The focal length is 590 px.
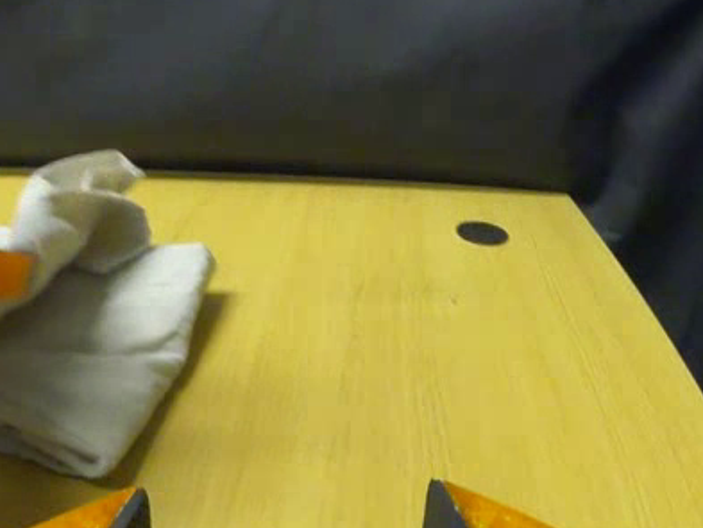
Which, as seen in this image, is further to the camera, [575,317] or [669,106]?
[669,106]

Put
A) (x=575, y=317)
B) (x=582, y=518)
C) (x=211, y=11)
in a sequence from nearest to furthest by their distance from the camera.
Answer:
(x=582, y=518), (x=575, y=317), (x=211, y=11)

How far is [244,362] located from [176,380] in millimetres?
49

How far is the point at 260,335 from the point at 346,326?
0.211 ft

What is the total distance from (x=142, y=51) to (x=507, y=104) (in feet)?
1.396

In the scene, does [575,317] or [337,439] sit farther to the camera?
[575,317]

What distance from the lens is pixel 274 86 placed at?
61.3 centimetres

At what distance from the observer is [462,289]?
1.571 ft

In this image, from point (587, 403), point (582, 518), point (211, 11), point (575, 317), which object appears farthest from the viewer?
point (211, 11)

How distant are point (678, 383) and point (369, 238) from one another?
321mm

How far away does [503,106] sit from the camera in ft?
2.063

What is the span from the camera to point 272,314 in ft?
1.431

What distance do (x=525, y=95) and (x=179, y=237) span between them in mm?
426

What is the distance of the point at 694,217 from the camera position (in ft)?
2.267

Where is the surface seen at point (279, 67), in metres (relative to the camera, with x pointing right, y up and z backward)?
(-0.075, 0.248, -0.600)

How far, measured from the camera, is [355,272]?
19.59 inches

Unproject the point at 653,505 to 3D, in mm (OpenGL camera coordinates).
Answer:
(176, -153, -269)

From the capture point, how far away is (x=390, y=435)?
12.80 inches

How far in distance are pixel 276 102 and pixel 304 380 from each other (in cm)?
39.6

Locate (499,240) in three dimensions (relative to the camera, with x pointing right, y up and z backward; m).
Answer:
(0.149, 0.026, -0.562)

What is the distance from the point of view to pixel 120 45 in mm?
579

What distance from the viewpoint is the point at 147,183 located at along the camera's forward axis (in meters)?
0.674

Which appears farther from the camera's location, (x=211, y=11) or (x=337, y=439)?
(x=211, y=11)
